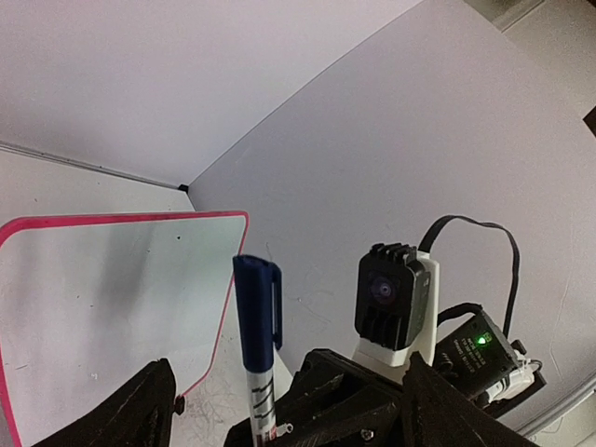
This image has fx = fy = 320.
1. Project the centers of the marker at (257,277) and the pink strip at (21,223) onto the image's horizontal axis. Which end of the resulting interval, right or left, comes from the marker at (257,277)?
Right
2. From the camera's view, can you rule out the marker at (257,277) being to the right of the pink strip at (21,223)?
No
